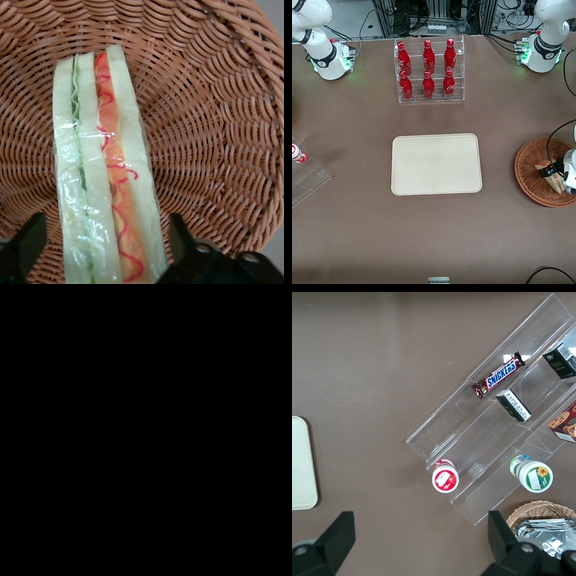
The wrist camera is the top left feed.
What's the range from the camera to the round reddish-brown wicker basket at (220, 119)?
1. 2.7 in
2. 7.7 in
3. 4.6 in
2

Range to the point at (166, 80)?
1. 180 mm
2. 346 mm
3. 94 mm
1

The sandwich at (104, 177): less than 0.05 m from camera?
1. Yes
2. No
2

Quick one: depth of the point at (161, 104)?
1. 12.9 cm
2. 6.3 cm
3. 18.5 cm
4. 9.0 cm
3

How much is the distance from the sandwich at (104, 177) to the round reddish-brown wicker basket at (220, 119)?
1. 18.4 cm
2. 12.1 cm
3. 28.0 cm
2

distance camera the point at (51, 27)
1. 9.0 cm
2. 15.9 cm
2

